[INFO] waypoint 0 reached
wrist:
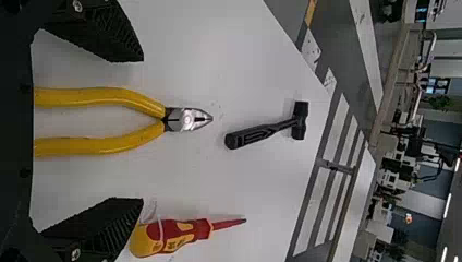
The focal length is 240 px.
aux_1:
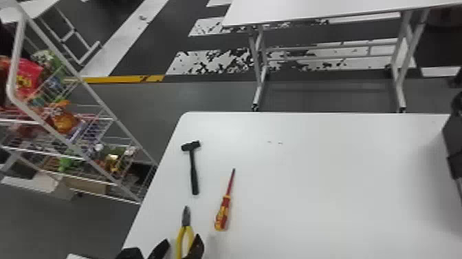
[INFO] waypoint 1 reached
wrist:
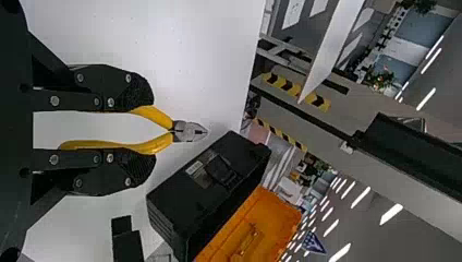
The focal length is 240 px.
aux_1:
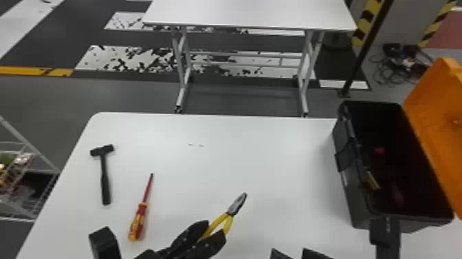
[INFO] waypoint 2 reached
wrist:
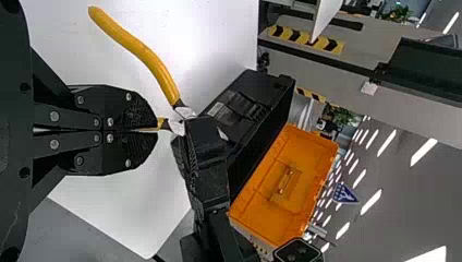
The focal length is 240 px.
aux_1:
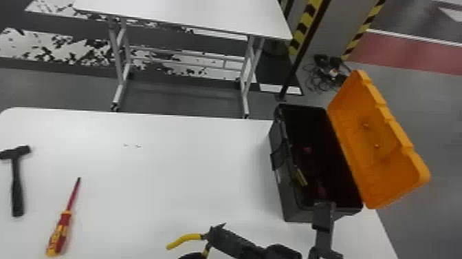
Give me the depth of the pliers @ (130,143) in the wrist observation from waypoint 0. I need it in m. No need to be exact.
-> 0.2 metres
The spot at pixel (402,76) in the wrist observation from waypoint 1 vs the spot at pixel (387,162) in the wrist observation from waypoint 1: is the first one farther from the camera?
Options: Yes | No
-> Yes
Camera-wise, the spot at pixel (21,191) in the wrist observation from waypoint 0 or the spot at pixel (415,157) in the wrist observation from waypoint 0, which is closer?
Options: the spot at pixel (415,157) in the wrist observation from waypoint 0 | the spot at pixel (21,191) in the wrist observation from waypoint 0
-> the spot at pixel (21,191) in the wrist observation from waypoint 0
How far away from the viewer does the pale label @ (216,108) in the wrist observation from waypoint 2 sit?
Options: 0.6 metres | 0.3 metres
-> 0.6 metres
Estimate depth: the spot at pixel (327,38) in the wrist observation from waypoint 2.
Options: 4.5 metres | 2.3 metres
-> 2.3 metres
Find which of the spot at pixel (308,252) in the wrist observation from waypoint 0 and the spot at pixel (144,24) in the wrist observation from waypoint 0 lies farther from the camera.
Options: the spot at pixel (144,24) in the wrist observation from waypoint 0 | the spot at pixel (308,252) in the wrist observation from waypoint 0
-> the spot at pixel (308,252) in the wrist observation from waypoint 0
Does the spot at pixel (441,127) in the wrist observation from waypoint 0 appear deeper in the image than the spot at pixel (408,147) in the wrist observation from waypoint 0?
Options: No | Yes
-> Yes
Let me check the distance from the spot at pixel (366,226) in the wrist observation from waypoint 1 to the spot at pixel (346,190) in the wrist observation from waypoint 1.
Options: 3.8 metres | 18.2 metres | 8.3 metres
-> 3.8 metres
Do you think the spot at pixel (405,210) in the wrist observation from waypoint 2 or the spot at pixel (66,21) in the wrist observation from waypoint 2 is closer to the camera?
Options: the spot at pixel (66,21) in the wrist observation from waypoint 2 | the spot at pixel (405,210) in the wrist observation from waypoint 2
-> the spot at pixel (66,21) in the wrist observation from waypoint 2
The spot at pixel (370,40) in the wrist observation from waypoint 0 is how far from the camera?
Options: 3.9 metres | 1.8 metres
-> 3.9 metres
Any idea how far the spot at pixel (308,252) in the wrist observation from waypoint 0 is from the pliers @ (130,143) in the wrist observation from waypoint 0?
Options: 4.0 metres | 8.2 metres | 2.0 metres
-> 4.0 metres
